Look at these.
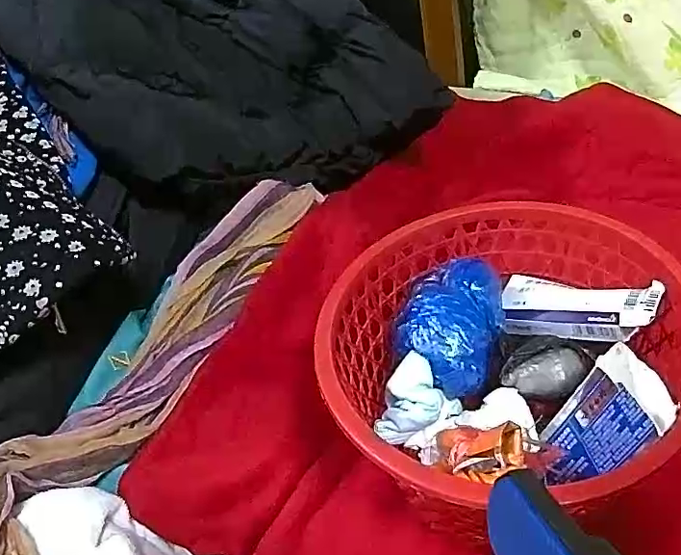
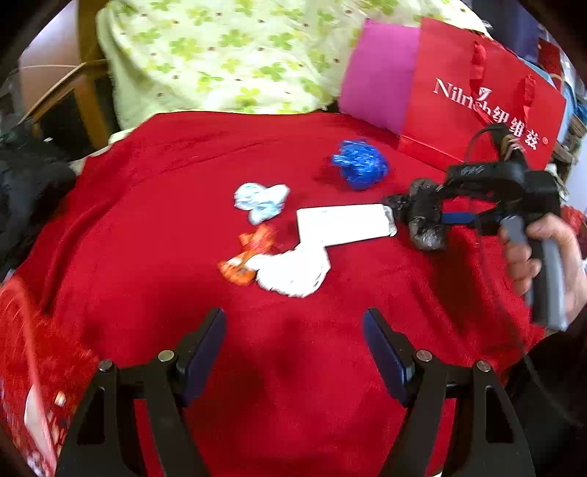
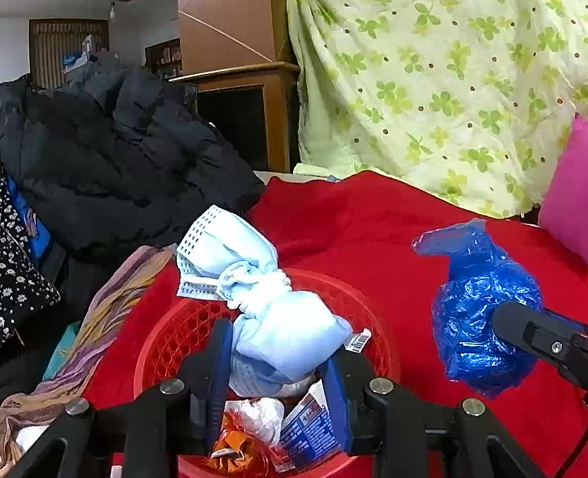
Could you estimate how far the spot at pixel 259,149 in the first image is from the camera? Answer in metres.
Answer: 0.564 m
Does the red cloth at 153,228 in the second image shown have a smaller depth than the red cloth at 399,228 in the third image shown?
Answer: Yes
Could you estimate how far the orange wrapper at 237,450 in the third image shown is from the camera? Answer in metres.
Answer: 0.204 m
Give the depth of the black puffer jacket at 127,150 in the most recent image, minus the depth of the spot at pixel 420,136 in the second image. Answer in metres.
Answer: 0.253 m
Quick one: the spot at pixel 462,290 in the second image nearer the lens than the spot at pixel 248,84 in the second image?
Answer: Yes
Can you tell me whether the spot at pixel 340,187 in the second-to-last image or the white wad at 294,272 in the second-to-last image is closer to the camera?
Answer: The white wad at 294,272 in the second-to-last image
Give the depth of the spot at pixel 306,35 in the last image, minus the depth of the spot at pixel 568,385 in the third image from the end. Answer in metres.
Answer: 0.678 m
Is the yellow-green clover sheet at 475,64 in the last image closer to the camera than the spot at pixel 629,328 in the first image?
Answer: No
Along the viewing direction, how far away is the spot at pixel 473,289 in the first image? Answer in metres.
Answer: 0.379 m
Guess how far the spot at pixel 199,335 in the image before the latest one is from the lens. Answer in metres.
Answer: 0.085 m
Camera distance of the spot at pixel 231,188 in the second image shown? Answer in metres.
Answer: 0.357 m
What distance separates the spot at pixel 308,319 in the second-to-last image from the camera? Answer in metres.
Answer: 0.211 m
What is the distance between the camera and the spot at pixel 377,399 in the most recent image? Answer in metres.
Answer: 0.073 m
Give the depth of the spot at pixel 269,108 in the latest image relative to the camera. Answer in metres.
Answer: 1.027 m
